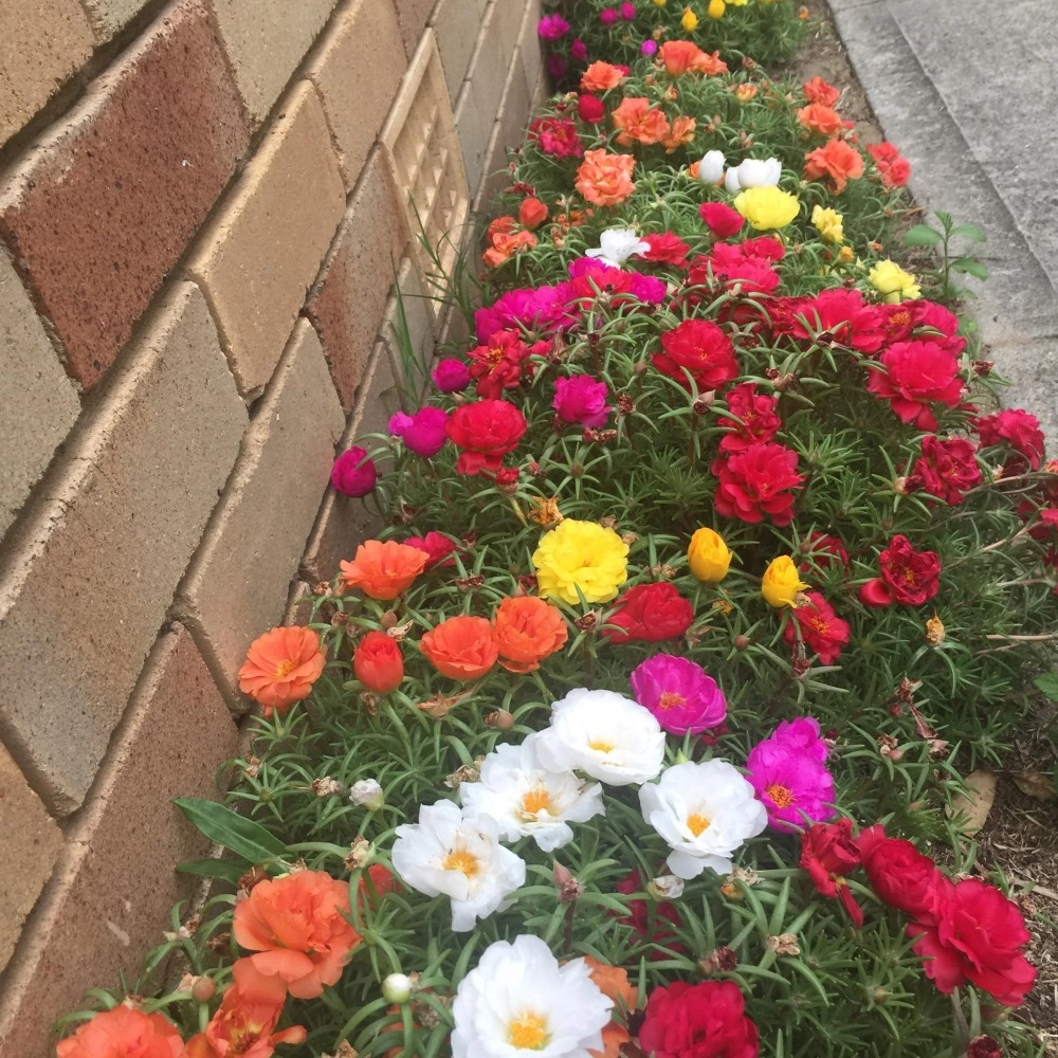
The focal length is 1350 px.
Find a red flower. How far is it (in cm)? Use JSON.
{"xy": [977, 943], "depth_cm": 49.1}
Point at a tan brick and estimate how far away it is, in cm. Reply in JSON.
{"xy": [265, 510], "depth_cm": 62.1}
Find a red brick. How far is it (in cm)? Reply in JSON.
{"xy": [358, 277], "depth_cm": 73.9}
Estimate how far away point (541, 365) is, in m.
0.716
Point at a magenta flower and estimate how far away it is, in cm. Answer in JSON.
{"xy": [678, 694], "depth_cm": 56.5}
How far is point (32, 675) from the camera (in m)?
0.464
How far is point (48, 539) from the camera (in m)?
0.473
